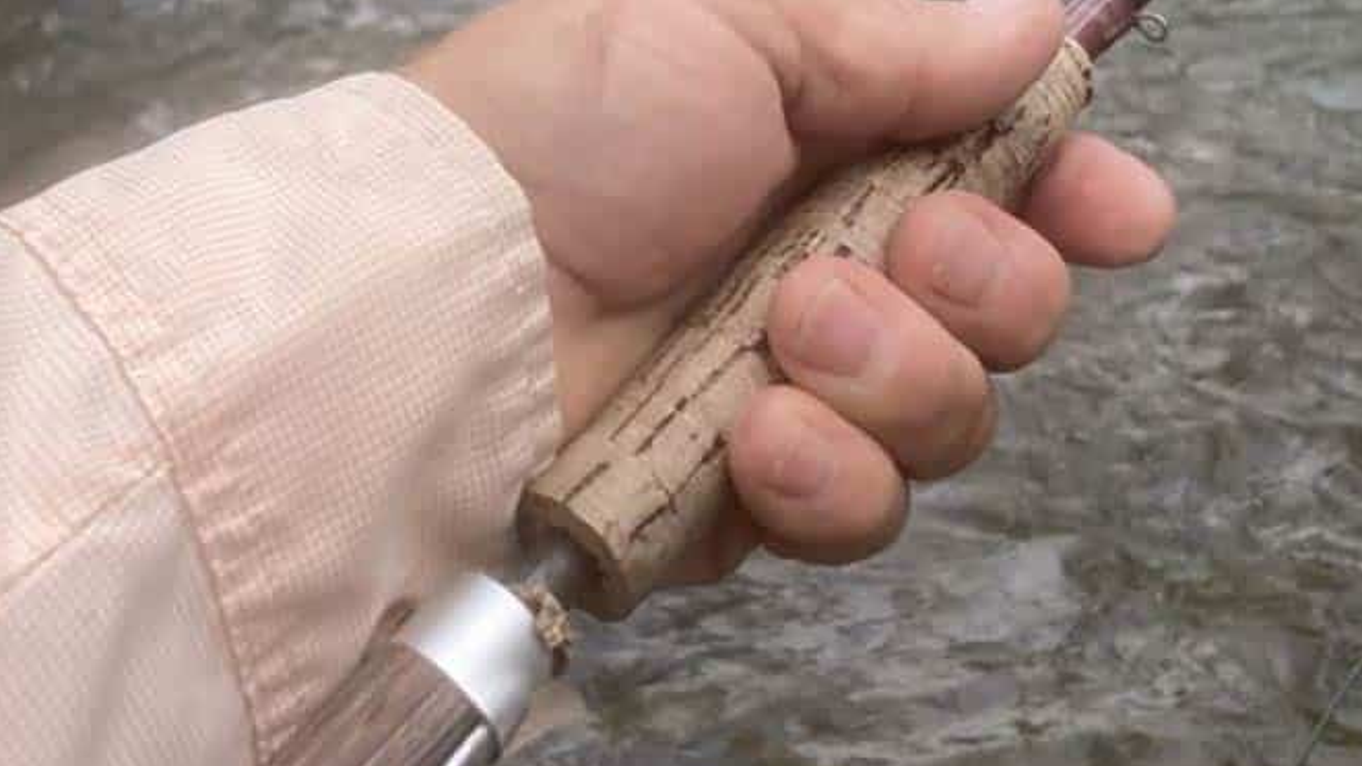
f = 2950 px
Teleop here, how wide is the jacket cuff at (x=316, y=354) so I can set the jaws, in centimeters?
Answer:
10.5 centimeters.
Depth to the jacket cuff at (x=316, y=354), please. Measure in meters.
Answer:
0.543 meters.
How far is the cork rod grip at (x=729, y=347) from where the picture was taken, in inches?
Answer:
24.3 inches.
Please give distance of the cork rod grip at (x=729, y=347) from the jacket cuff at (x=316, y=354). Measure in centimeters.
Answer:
10.7 centimeters.
